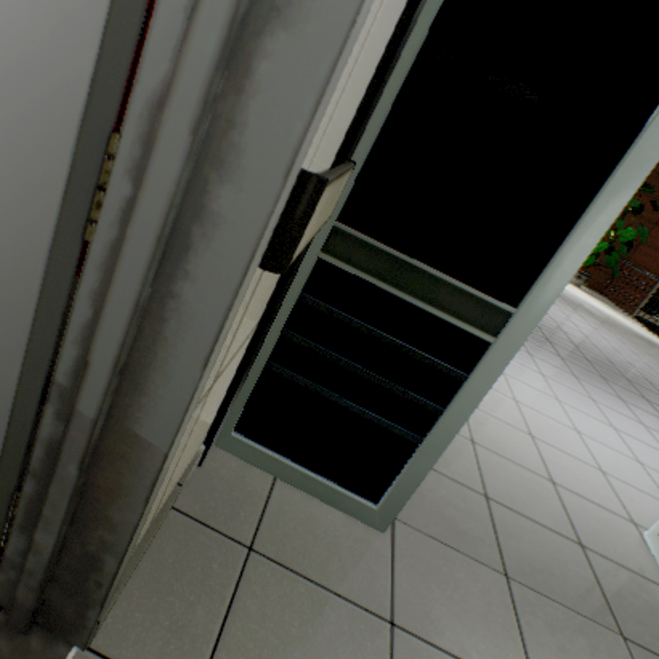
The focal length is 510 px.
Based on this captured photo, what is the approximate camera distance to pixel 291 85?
2.19 feet

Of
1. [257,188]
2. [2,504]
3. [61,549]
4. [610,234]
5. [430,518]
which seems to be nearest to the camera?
[257,188]

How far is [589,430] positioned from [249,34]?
4257 millimetres

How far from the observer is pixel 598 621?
2.17 m

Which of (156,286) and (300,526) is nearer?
(156,286)

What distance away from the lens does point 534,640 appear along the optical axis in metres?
1.89

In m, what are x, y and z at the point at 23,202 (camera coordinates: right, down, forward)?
(-0.45, -0.19, 0.71)

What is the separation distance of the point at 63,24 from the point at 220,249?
13.6 inches

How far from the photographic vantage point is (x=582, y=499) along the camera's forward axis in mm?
3076

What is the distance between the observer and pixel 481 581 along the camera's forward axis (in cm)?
203

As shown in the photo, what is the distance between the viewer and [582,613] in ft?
7.09

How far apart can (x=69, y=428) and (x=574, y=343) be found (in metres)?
7.05

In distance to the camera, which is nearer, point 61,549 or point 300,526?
point 61,549

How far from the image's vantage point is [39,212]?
70 centimetres

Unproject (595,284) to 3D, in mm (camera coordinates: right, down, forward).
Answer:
(6878, -1172, 14522)

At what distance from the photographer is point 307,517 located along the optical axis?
1857mm

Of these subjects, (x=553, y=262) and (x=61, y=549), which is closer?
(x=61, y=549)

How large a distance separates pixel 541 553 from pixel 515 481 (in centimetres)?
52

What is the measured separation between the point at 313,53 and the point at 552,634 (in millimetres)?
2123

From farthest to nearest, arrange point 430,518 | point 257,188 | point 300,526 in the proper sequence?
point 430,518 > point 300,526 > point 257,188

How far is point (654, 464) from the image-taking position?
4.21 metres

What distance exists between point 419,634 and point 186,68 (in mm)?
1707

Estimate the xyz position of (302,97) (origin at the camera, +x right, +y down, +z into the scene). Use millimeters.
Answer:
(-39, -302, 672)
